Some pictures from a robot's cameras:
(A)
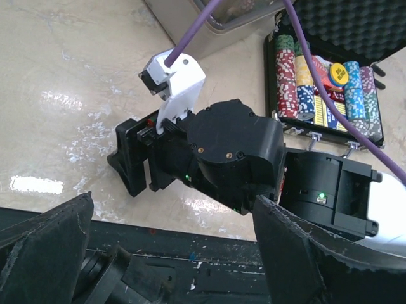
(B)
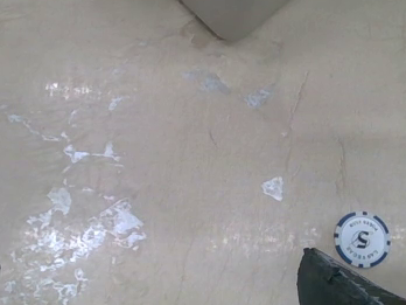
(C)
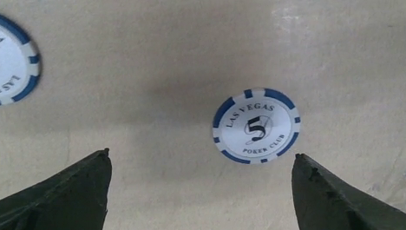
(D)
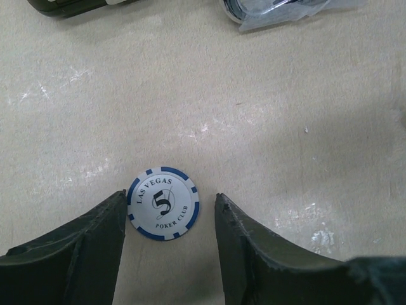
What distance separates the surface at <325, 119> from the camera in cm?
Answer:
16 centimeters.
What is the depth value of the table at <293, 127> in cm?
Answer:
16 centimeters.
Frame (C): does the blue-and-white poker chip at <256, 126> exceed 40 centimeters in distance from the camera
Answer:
No.
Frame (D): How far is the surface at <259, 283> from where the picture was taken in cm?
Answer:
7 centimeters.
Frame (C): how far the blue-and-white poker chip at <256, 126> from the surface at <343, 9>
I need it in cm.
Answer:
6 centimeters.
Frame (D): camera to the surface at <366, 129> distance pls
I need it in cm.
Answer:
16 centimeters.
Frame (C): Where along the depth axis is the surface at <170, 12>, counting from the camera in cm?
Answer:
14 centimeters.
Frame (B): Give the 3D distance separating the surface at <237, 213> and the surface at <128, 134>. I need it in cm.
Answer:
10 centimeters.
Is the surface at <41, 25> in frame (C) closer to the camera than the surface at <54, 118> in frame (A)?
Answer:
Yes.
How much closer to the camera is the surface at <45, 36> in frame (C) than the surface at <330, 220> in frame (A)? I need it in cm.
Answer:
8 centimeters.
